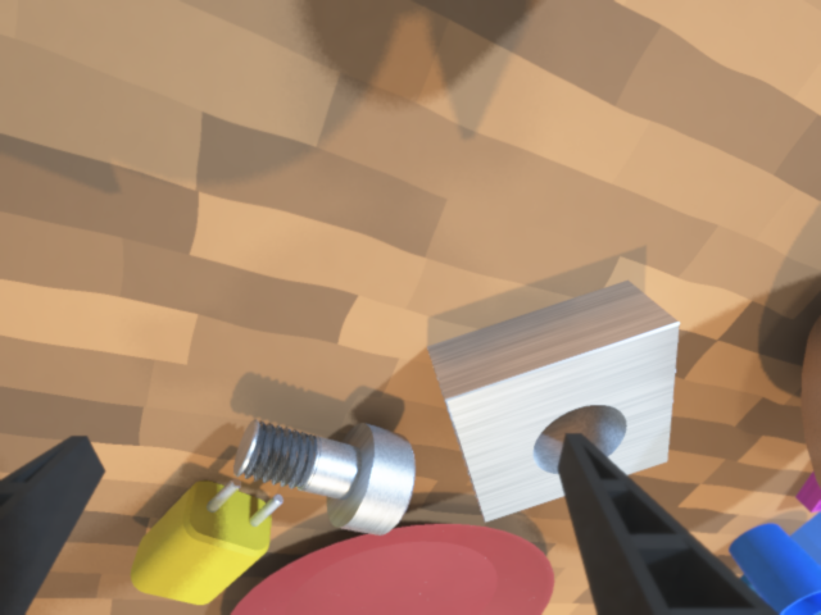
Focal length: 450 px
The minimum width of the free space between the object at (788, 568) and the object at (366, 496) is 10.5 inches.
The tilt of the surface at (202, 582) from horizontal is 0°.
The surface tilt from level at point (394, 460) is 71°.
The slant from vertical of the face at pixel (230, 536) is 1°.
